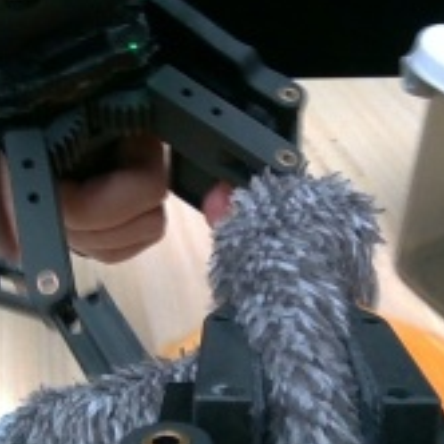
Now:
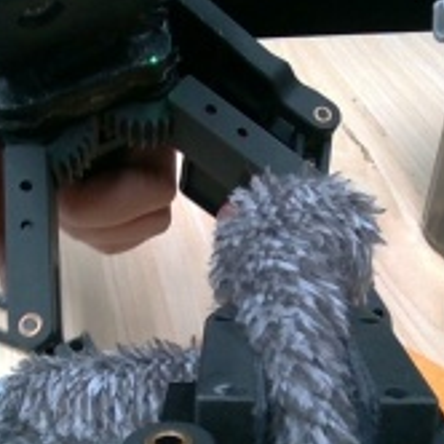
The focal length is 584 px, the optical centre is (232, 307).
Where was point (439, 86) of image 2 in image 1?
[413, 129]
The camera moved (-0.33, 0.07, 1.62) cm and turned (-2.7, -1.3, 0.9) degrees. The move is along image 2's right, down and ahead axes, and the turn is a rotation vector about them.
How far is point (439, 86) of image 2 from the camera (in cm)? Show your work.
Same point in image 1: (413, 129)
Lens distortion: small
Without the rotation = (413, 129) rotated by (2.7, 1.3, -0.9) degrees = (428, 94)
Disparity in x = 428 − 439 = -11 px
Pixels from centre = 428 − 232 = 196 px
Depth = (focal length × move right − pixels from centre × move ahead) / disparity = (584 × (-0.33) − 196 × 1.62) / (-11) = (-192.72 − 317.52) / (-11) = -510.24 / (-11) = 46.4 cm
